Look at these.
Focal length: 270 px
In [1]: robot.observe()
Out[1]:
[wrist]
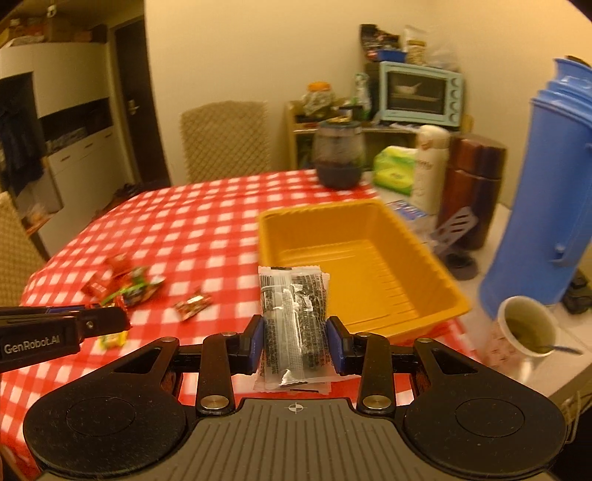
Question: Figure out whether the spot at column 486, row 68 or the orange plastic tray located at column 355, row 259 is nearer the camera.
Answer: orange plastic tray located at column 355, row 259

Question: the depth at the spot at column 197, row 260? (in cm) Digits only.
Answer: 45.4

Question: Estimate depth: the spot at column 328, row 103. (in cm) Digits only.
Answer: 117.2

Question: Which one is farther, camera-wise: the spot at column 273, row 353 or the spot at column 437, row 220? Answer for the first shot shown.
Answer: spot at column 437, row 220

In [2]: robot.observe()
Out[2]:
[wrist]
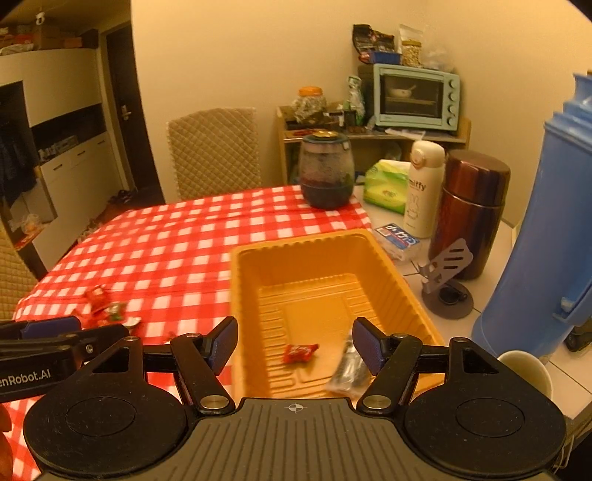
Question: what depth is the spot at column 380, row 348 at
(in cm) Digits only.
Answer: 9.6

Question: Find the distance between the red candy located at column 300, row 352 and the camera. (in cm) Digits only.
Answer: 30.7

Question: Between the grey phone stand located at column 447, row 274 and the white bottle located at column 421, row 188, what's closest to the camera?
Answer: grey phone stand

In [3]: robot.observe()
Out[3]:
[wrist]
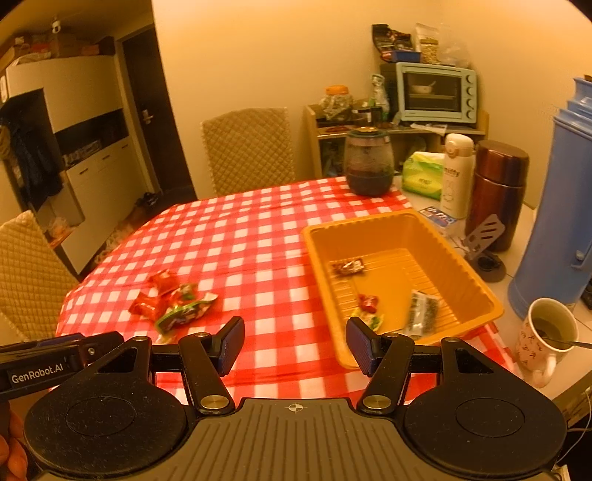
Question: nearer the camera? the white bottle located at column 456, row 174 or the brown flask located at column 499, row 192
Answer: brown flask

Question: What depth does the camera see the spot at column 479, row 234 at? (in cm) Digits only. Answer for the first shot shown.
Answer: 41.6

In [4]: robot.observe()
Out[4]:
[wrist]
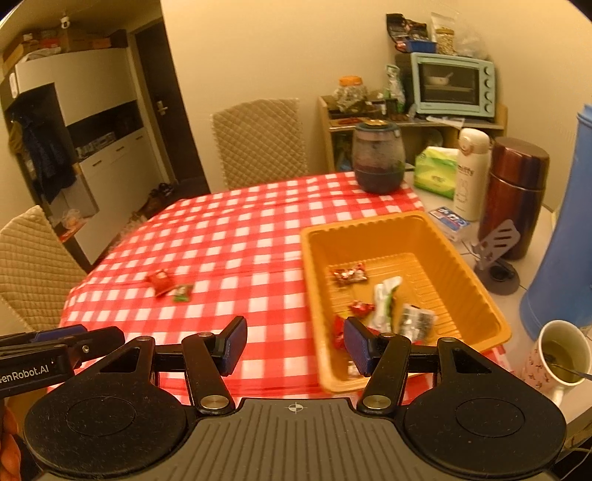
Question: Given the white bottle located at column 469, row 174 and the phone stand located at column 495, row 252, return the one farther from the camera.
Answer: white bottle

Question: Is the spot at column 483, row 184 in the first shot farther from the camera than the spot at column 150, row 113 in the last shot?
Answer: no

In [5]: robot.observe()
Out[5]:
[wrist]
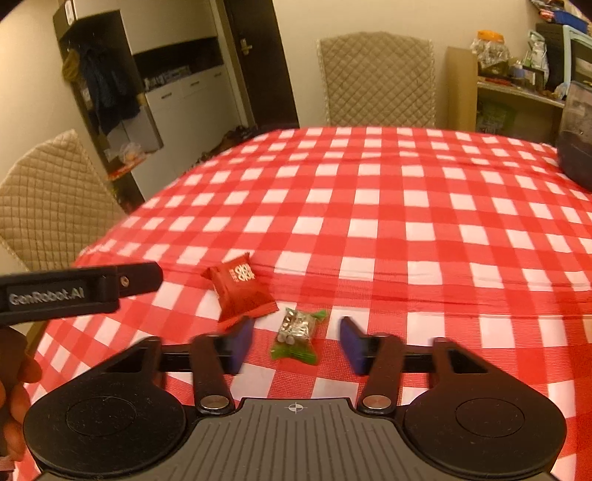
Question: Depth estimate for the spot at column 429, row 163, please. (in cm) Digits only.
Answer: 32.3

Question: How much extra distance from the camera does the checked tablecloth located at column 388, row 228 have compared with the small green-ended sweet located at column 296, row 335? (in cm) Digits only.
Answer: 7.7

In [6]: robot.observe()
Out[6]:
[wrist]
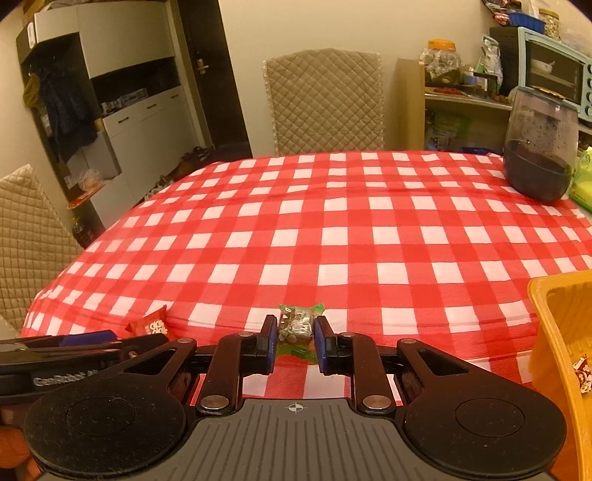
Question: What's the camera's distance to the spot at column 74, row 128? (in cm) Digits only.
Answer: 135.7

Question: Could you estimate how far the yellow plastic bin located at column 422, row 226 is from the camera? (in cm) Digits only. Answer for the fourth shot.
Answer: 41.7

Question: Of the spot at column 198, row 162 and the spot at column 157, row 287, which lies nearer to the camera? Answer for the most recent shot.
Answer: spot at column 157, row 287

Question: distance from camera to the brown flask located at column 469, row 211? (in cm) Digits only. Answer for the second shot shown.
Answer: 34.5

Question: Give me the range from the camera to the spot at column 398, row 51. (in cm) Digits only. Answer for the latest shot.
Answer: 85.6

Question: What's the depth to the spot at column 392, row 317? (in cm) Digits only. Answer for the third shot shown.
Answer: 36.9

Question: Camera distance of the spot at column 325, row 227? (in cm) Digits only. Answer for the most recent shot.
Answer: 30.5

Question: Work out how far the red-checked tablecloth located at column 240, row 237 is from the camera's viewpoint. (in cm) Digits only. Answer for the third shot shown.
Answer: 59.7

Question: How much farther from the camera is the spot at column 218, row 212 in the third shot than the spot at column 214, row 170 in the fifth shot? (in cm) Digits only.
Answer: 30.3

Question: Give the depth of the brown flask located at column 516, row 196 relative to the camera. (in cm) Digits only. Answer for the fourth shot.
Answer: 32.6

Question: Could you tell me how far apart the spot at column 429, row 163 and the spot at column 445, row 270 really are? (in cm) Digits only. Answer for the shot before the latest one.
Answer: 19.1

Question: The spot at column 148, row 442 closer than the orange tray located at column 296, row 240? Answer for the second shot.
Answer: yes

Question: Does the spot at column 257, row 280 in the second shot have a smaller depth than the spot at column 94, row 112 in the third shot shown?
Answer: yes

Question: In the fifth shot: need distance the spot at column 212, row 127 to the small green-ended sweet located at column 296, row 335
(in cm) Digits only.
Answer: 274.0

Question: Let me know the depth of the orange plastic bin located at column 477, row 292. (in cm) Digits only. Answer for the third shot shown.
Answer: 30.4

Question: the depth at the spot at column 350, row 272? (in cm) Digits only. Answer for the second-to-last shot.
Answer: 22.0

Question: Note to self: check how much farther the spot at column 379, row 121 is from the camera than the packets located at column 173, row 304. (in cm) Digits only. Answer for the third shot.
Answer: 73.6

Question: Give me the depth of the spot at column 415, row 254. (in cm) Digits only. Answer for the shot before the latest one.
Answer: 21.9

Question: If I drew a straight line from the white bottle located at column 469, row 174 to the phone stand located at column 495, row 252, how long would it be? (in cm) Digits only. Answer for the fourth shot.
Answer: 18.7

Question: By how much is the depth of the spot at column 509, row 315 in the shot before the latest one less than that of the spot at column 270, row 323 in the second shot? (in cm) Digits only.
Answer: 21.2

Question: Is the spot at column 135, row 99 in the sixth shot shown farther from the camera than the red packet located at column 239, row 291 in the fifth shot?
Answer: yes

